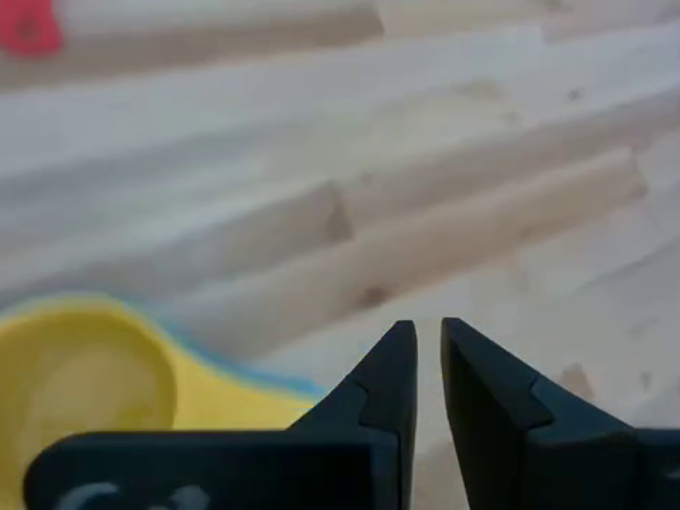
* **3D dist the spot at pixel (x=471, y=234) to the spot at pixel (x=274, y=369):** 15.5cm
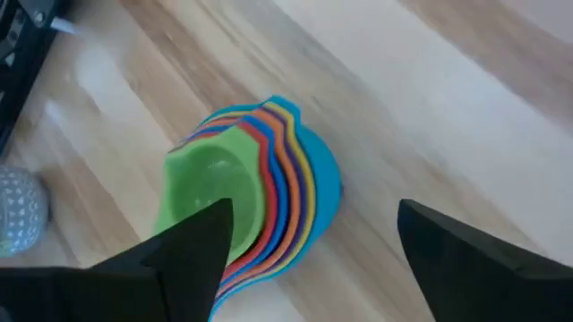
* **3D dist the spot at pixel (x=224, y=292) to the spot at pixel (x=482, y=163):** 14.1cm
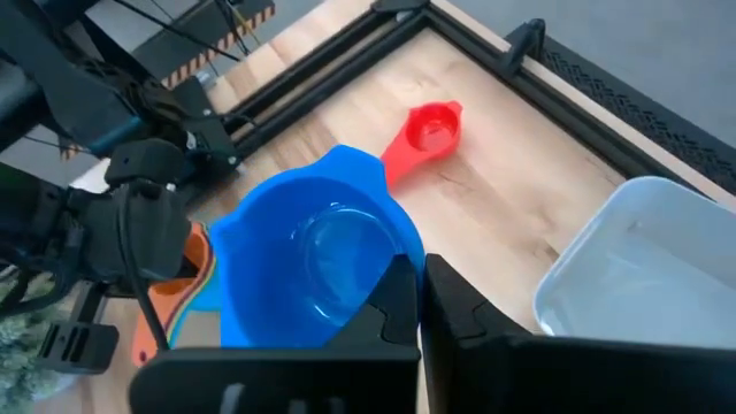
* **3D dist the spot at pixel (x=490, y=85) to the spot at pixel (x=700, y=89):** 125.1cm
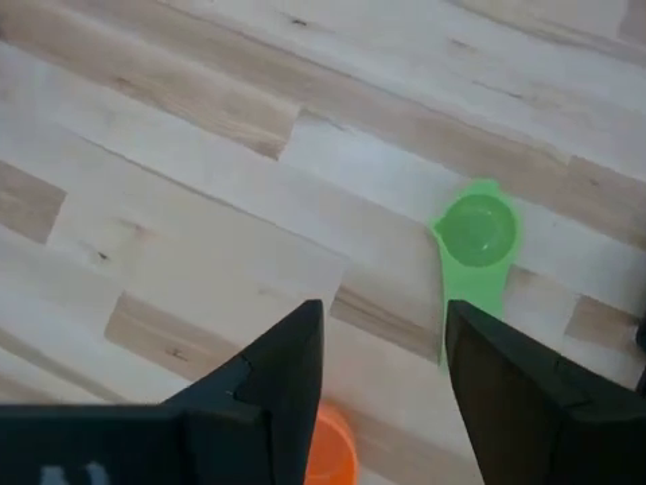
* **3D dist the spot at pixel (x=329, y=237) to the spot at pixel (x=514, y=349):** 24.9cm
